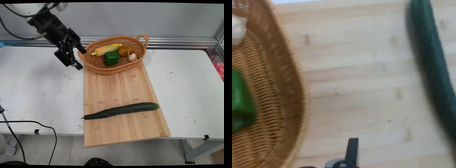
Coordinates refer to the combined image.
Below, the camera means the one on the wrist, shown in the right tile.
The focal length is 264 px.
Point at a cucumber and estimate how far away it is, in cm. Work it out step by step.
Location: (441, 80)
Edge pixels: (430, 90), (450, 84)
Apparent span = √((450 − 430)² + (90 − 84)²) = 21 px
Physical span ≈ 3.5 cm
Depth = focal length × physical span ÷ apparent span = 264 × 3.5 ÷ 21 = 44.0 cm
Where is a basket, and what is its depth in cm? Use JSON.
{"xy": [280, 120], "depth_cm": 41.0}
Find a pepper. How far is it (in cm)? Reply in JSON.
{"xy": [240, 104], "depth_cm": 35.1}
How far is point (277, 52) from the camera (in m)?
0.400
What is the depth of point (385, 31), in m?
0.482
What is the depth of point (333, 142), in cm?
41.5
